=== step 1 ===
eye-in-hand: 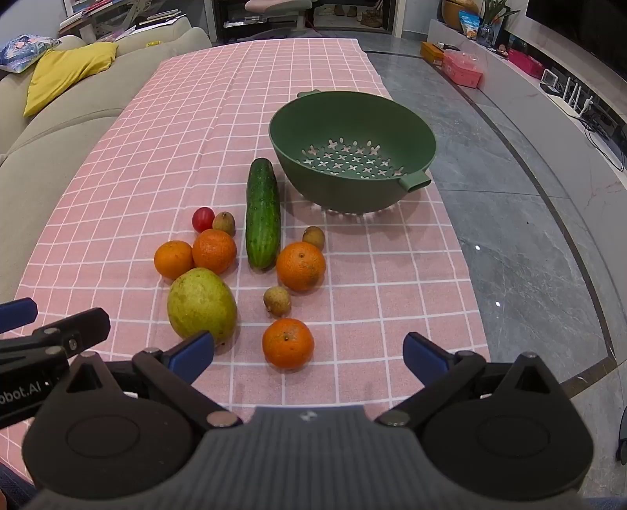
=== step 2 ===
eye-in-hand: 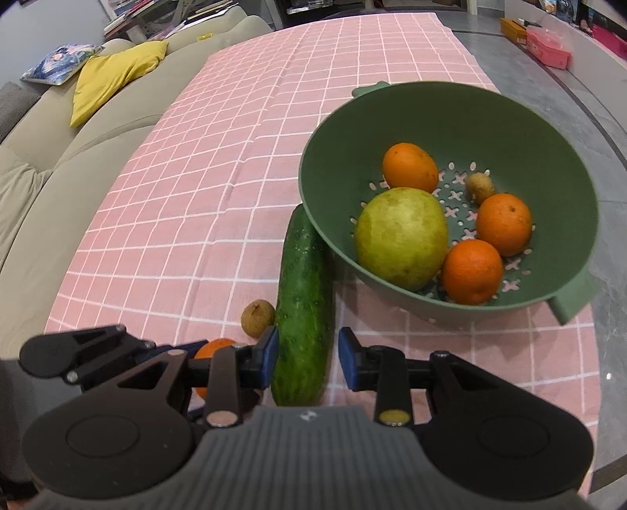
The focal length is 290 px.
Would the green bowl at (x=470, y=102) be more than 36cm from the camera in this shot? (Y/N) N
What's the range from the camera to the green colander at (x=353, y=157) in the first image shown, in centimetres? Somewhere near 40.3cm.
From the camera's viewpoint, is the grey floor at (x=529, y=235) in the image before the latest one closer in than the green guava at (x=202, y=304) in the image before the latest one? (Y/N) N
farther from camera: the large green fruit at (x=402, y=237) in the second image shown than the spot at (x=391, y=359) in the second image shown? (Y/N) Y
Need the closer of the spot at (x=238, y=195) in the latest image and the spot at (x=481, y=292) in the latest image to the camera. Should be the spot at (x=481, y=292) in the latest image.
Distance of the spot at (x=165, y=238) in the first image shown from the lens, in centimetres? Roughly 32.9cm from the viewpoint.
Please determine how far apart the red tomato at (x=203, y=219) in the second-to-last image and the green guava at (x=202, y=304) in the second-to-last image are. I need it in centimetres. Roughly 13.2cm.
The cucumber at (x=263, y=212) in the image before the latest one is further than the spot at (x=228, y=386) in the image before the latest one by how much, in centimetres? Depth difference is 6.0cm.
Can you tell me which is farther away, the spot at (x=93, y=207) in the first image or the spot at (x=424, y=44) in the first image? The spot at (x=424, y=44) in the first image is further away.
